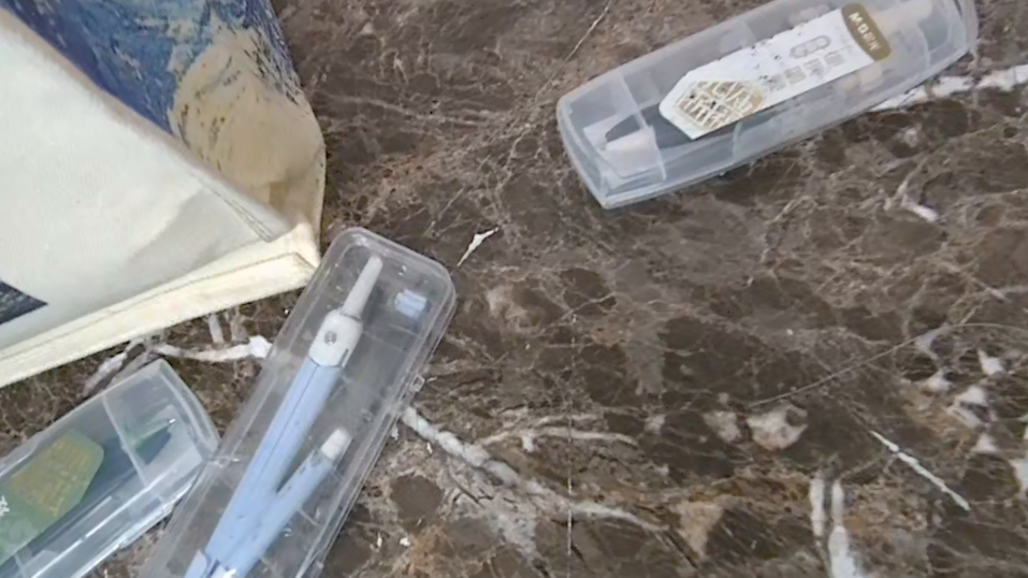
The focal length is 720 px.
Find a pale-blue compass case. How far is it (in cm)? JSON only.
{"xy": [286, 463], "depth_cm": 22.5}
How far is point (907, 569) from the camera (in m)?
0.199
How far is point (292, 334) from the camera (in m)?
0.238
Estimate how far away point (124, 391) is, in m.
0.239
